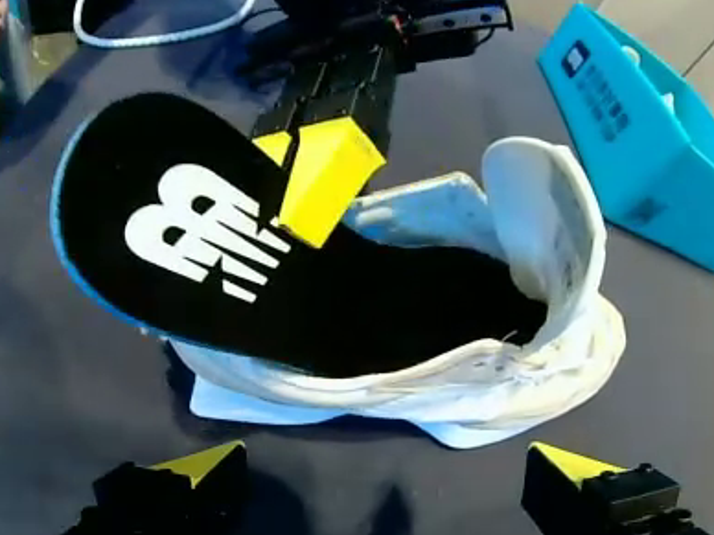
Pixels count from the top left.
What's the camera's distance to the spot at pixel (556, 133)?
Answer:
43 centimeters
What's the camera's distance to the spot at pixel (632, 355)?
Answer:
28 centimeters
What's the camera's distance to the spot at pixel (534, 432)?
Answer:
23 centimeters
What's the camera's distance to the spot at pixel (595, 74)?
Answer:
39 centimeters
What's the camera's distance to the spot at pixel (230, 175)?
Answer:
10 centimeters
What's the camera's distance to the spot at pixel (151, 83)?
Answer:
31 centimeters
